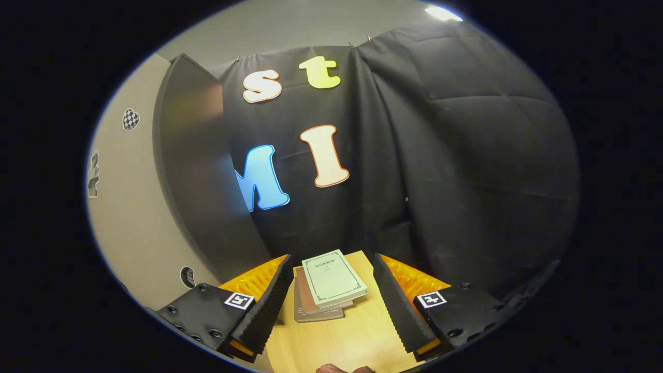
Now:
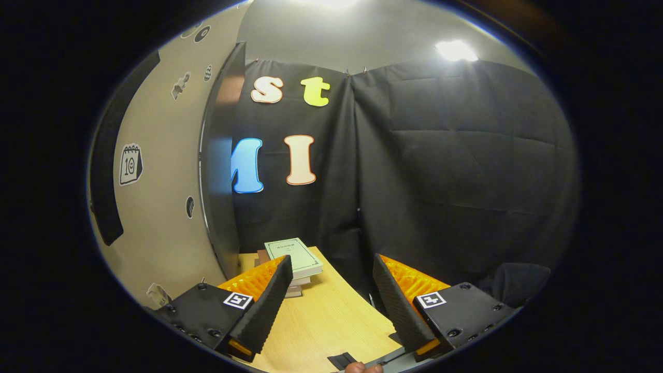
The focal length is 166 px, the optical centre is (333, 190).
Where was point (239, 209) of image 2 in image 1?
[267, 225]
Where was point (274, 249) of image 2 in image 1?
[312, 269]
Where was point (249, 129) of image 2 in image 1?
[254, 135]
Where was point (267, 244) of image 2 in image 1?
[304, 262]
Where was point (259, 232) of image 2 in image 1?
[295, 246]
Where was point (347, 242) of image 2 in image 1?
[397, 241]
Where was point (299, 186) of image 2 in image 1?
[331, 187]
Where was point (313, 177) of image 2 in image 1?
[345, 173]
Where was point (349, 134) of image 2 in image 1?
[378, 113]
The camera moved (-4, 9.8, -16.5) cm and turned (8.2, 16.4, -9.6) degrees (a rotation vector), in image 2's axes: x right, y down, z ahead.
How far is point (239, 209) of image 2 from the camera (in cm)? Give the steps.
In image 1: (267, 225)
Lens distortion: too large to triangulate
Estimated depth ~ 72.0 cm
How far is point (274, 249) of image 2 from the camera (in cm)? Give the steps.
In image 1: (312, 269)
Lens distortion: too large to triangulate
Estimated depth ~ 60.5 cm
